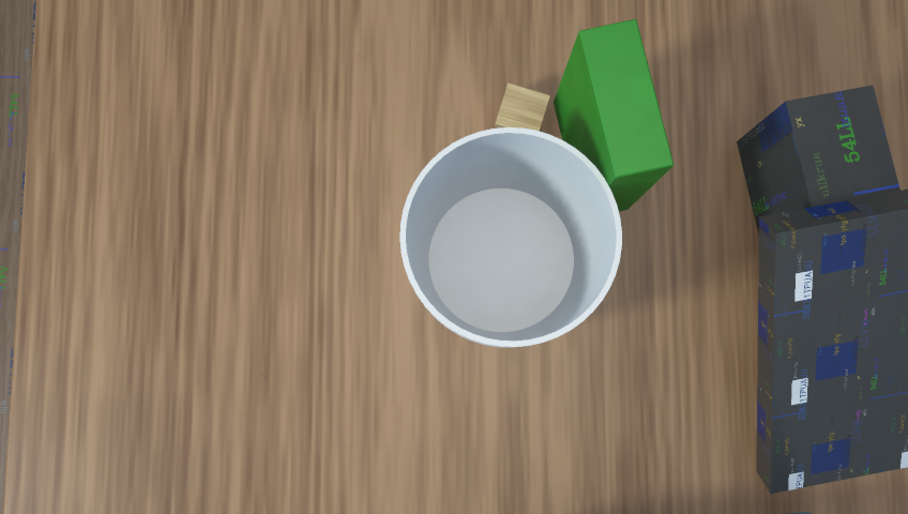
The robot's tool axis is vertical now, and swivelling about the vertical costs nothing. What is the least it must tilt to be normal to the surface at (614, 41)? 0°
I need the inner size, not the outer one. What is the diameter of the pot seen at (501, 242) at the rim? 12 cm
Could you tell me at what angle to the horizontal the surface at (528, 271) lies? 0°
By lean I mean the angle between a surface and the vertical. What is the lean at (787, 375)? 55°
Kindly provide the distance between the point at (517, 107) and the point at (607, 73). 11 cm
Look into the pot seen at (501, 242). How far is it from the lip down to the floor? 10 cm
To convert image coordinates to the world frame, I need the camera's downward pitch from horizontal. 82°
